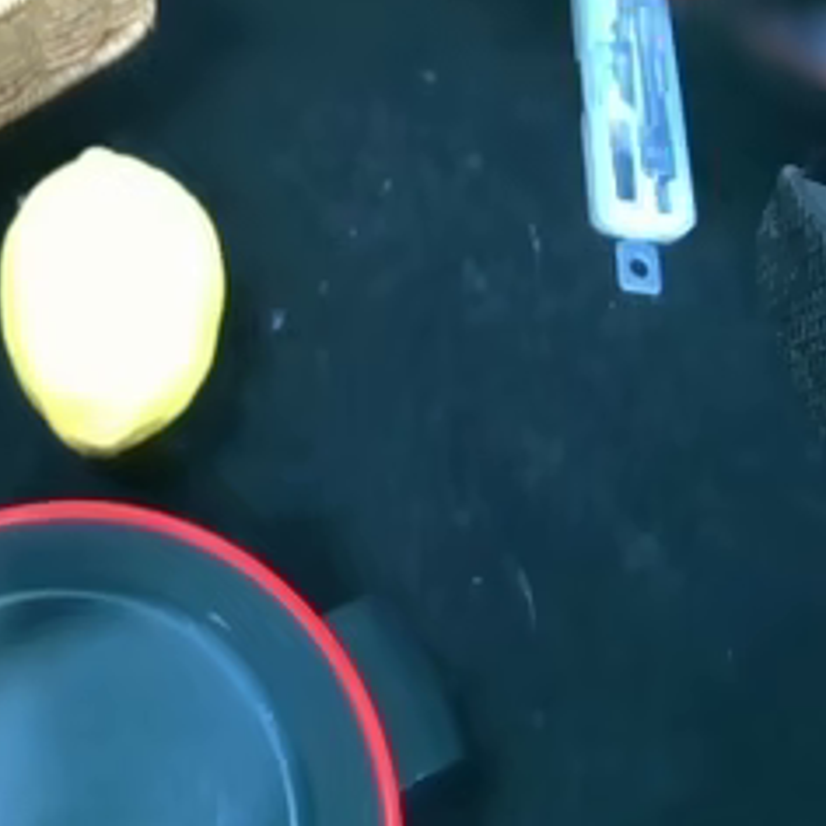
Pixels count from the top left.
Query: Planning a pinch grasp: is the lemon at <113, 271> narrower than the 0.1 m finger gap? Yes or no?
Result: yes
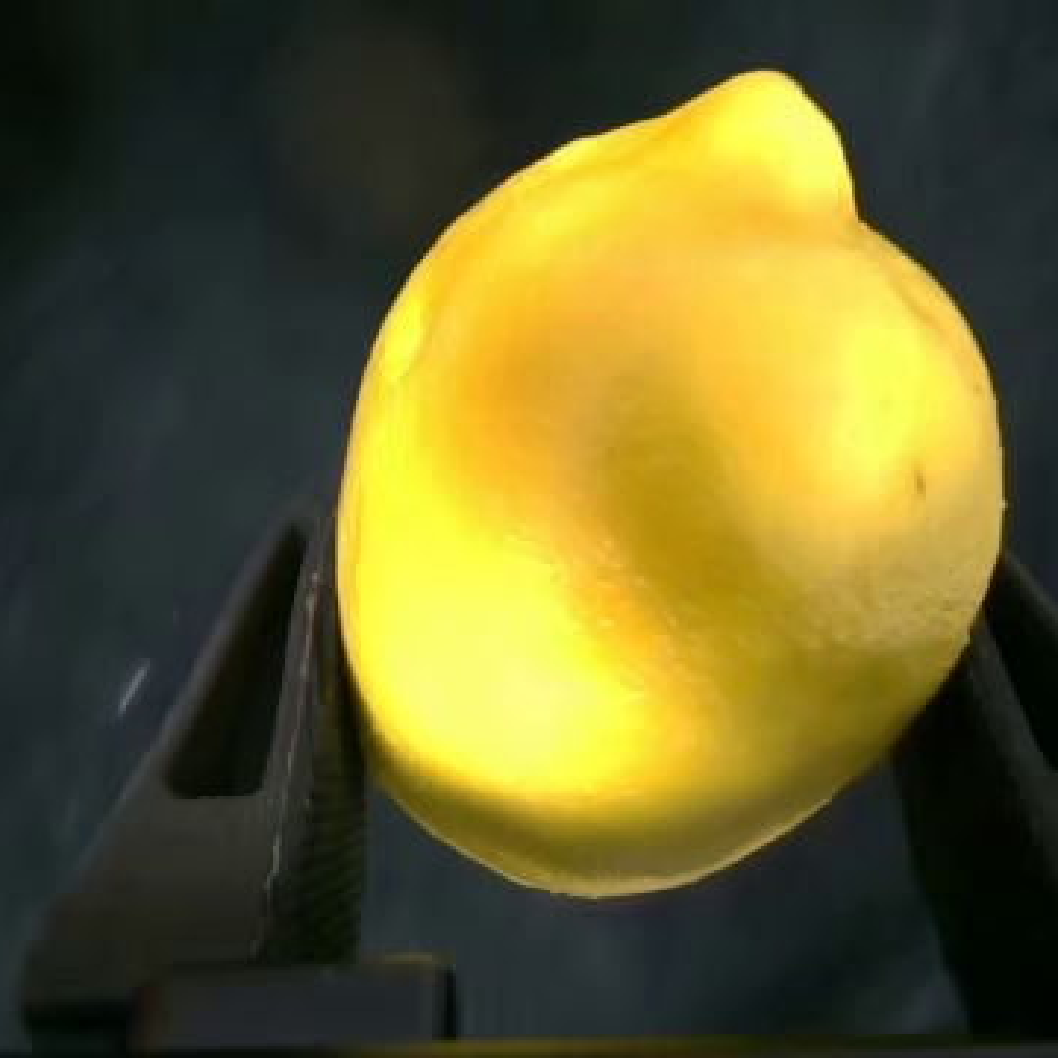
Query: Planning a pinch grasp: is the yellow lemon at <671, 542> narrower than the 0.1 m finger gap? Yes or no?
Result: yes
